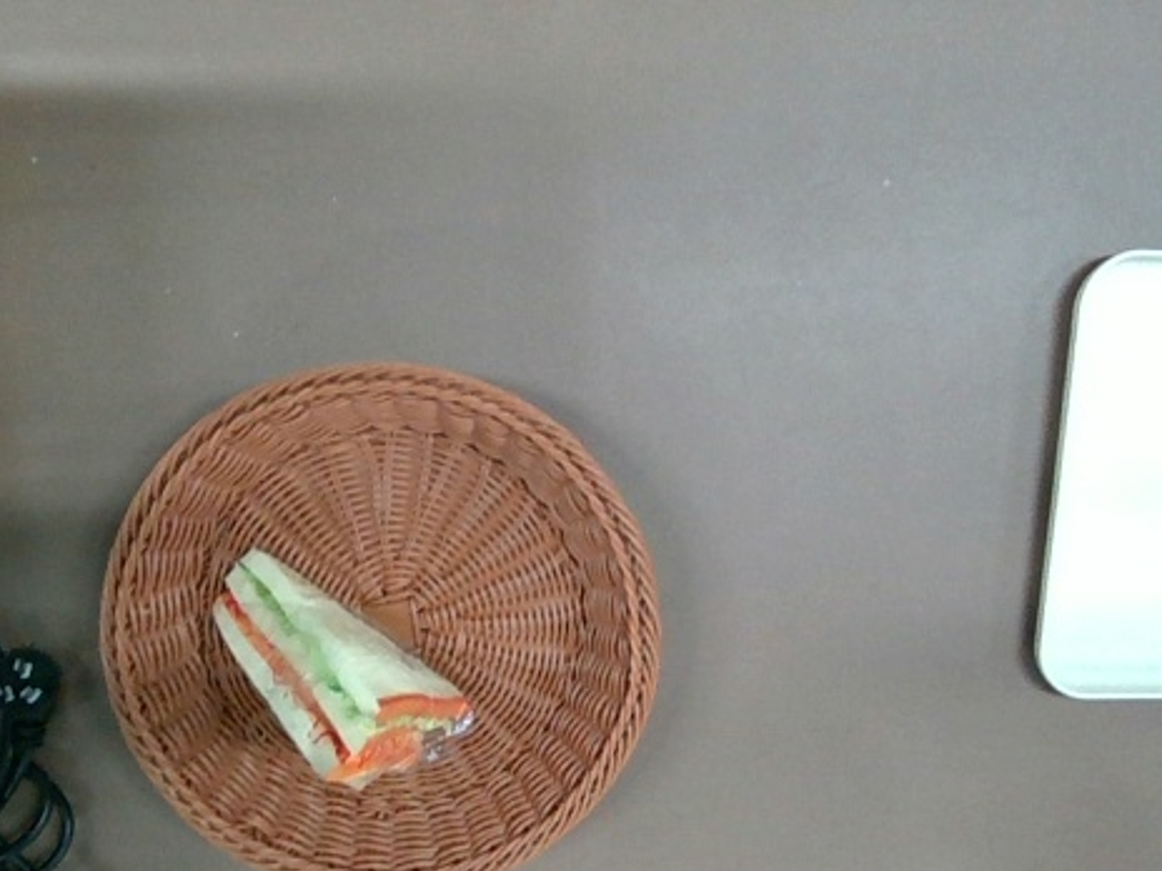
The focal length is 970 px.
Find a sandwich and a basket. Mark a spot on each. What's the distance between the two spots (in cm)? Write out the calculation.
Sandwich: at (341, 672), depth ≈ 47.0 cm
Basket: at (542, 549), depth ≈ 55.5 cm
Offset across the image ≈ 11.3 cm
Depth offset = 55.5 − 47.0 = 8.5 cm
Distance = √(offset across the image² + depth offset²) = √(11.3² + 8.5²) = 14.1 cm
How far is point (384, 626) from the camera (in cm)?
55.2
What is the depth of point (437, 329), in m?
0.544
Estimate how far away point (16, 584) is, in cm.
55.5
